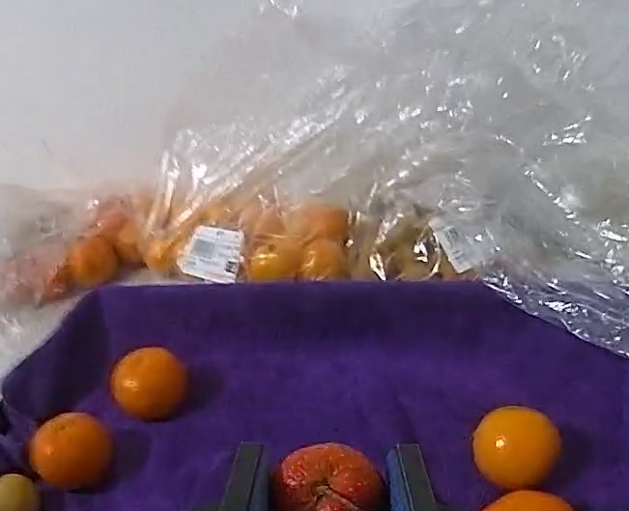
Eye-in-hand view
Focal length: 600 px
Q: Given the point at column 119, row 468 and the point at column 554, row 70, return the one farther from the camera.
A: the point at column 119, row 468
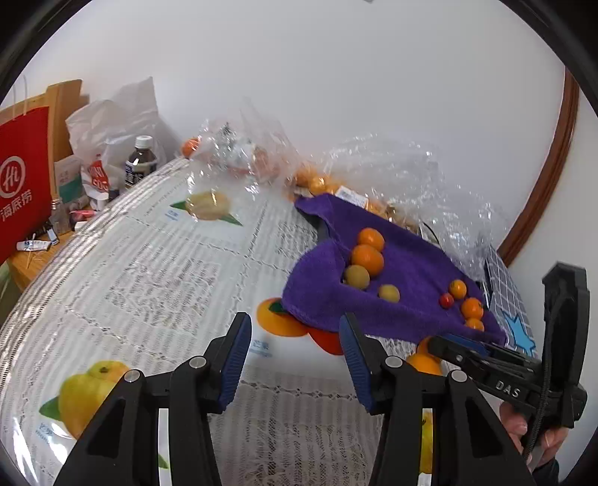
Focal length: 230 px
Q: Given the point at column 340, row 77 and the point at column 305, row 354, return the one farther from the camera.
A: the point at column 340, row 77
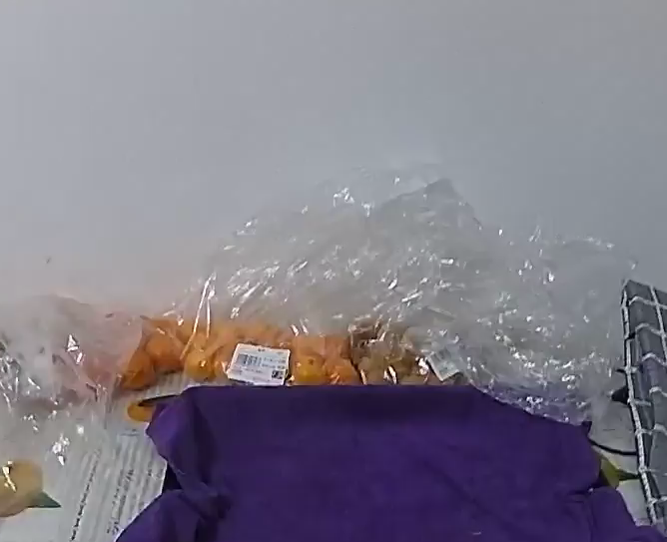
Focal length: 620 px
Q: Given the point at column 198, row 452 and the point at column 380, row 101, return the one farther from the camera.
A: the point at column 380, row 101
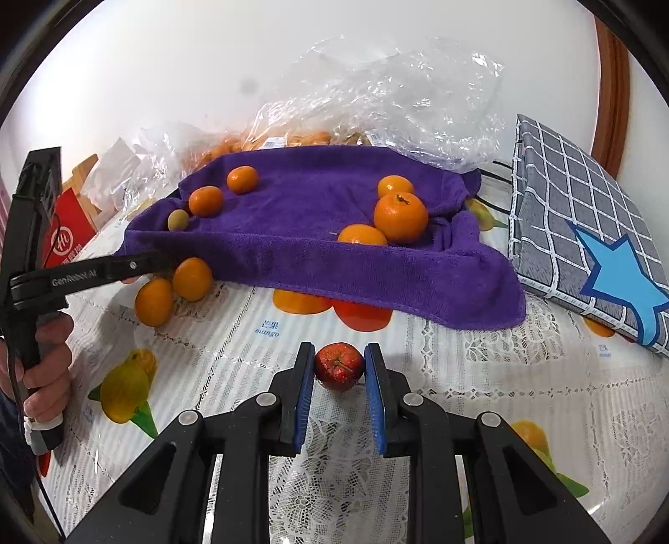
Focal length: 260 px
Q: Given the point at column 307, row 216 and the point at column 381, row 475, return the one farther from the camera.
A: the point at column 307, row 216
